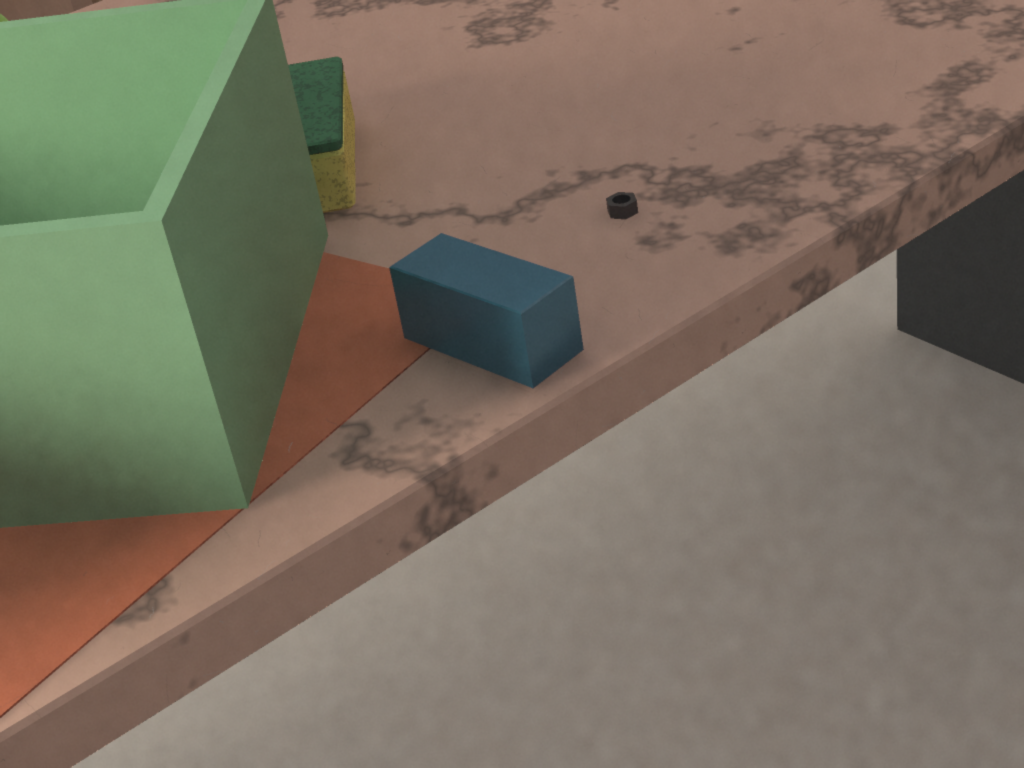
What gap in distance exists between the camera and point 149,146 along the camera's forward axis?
0.723 m

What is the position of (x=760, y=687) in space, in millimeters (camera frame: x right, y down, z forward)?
(217, 265, 1414)

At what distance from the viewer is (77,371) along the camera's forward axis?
0.559m

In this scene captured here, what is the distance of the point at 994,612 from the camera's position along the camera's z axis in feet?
4.751

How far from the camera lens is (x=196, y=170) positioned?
564 mm

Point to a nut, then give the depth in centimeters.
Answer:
(622, 205), 72.5 centimeters

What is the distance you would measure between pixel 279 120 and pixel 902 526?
1.027 metres

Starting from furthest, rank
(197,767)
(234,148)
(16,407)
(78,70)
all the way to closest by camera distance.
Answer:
(197,767) > (78,70) > (234,148) > (16,407)

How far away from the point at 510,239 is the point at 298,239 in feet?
0.315

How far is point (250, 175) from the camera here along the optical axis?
0.631 meters

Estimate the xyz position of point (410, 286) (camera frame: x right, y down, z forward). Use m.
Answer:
(-0.040, -0.039, 0.647)

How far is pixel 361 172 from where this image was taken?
2.642 feet

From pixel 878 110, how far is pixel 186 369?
0.386 metres

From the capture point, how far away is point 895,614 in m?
1.464

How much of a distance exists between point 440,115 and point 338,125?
0.318 feet

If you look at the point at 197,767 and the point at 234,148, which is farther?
the point at 197,767

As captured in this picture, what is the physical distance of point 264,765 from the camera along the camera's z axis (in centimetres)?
142.2

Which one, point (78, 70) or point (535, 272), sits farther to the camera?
point (78, 70)
